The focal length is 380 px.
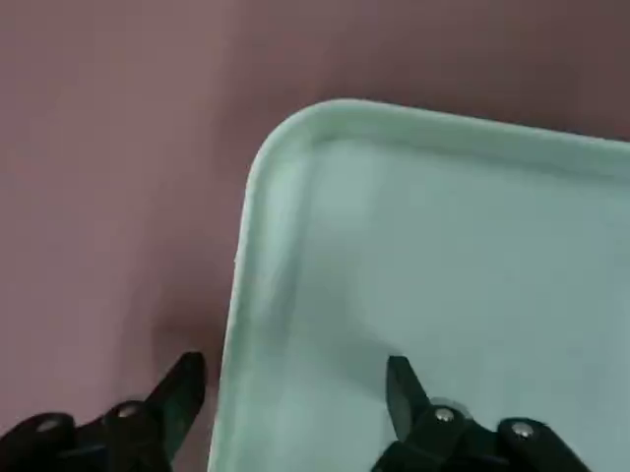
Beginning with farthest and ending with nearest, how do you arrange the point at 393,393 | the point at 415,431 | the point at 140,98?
the point at 140,98 → the point at 393,393 → the point at 415,431

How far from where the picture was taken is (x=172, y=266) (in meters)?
0.153

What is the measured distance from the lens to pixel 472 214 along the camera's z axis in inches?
5.67

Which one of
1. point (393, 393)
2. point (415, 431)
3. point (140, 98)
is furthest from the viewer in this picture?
point (140, 98)

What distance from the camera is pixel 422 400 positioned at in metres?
0.109

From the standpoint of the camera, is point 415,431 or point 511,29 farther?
point 511,29

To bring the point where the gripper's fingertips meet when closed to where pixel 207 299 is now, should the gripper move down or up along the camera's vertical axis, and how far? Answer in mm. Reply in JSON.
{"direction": "up", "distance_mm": 27}

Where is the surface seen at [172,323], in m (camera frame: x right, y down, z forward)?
(-0.058, 0.033, 0.155)

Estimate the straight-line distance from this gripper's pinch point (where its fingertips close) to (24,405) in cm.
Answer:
11.9

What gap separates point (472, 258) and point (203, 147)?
11.2 cm

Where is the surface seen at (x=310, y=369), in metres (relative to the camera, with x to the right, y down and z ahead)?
(-0.002, 0.052, 0.154)

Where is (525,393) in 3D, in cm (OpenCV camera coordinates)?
(8.3, 6.0, 15.0)

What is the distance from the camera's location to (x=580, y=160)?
135mm

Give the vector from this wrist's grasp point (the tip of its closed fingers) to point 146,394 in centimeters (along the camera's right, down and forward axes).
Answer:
(-6.3, 1.4, 0.3)

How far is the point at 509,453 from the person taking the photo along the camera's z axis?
89mm

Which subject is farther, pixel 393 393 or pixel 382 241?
pixel 382 241

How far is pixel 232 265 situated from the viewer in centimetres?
15.1

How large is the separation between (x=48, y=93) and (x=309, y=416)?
0.541 ft

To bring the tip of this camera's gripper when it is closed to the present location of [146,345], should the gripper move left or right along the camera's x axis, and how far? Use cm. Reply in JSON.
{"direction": "left", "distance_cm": 6.2}

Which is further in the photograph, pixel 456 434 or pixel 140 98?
pixel 140 98

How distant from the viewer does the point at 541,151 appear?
0.445 ft

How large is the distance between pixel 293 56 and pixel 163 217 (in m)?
0.080

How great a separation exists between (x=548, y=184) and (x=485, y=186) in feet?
0.076

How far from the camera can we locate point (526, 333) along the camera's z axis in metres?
0.147

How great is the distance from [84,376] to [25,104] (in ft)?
0.369

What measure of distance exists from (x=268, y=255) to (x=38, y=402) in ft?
0.393

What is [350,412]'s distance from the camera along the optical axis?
155 mm
